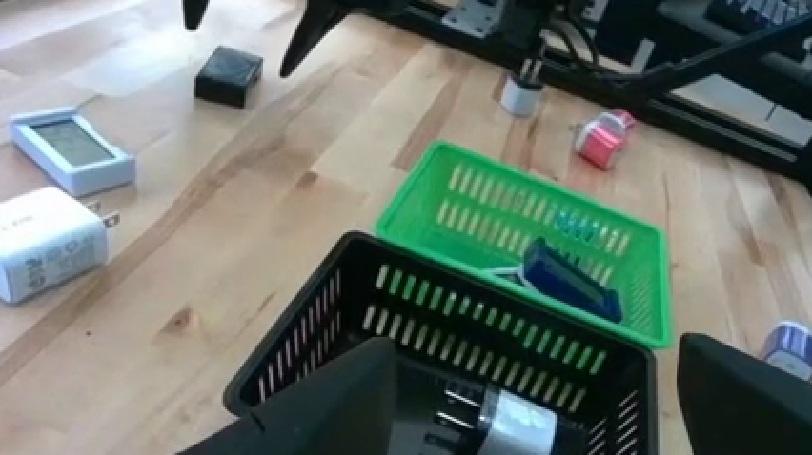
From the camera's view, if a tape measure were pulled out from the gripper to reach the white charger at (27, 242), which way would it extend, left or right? left
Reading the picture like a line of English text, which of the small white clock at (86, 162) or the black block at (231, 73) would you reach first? the small white clock
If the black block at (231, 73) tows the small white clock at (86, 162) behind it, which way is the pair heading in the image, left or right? right
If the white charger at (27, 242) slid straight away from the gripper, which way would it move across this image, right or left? left
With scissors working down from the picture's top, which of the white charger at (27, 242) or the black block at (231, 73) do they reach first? the black block
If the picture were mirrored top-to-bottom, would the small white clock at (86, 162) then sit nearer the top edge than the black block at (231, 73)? yes
